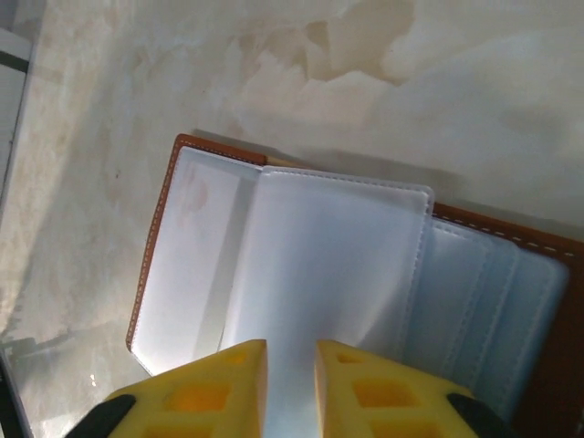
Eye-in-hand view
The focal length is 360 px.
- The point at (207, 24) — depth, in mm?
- 164 mm
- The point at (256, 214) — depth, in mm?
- 119 mm
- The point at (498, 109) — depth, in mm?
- 83 mm
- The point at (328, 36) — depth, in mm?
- 118 mm
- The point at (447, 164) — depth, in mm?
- 90 mm
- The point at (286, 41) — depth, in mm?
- 130 mm
